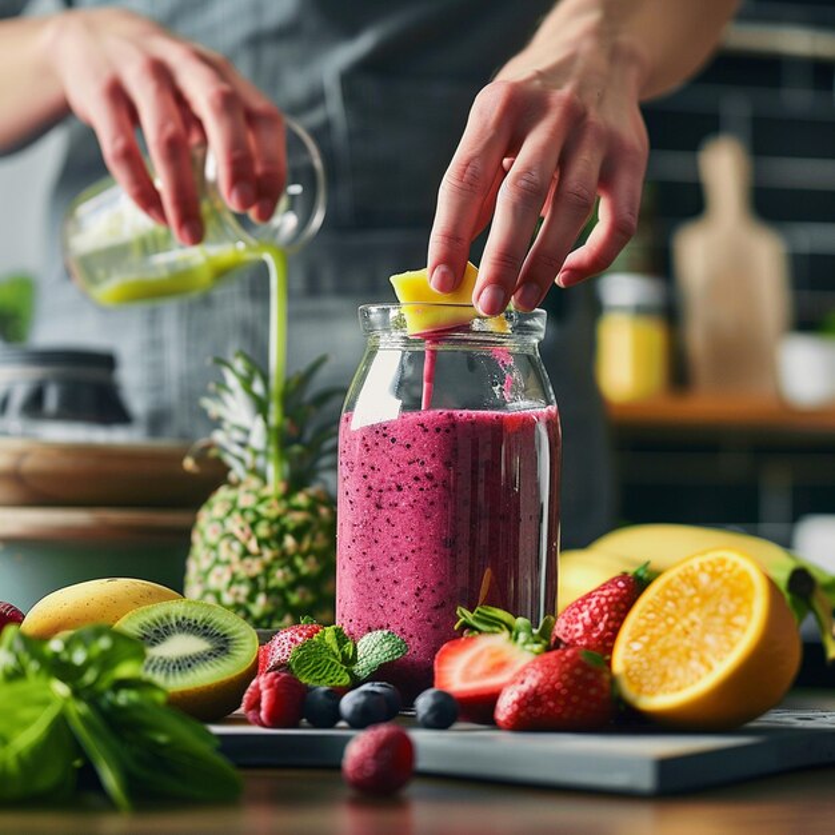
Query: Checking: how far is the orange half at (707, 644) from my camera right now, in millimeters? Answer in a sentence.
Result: The range from the camera to the orange half at (707, 644) is 809mm.
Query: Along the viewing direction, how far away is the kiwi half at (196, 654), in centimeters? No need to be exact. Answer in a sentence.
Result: The kiwi half at (196, 654) sits 84cm from the camera.
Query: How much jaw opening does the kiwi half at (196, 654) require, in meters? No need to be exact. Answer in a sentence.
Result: Measured across, the kiwi half at (196, 654) comes to 0.05m.
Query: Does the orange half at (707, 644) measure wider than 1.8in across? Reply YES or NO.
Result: YES.
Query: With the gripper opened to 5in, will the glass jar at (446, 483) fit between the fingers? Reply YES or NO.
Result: YES.
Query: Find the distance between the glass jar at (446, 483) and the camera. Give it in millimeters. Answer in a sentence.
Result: The depth of the glass jar at (446, 483) is 878mm.
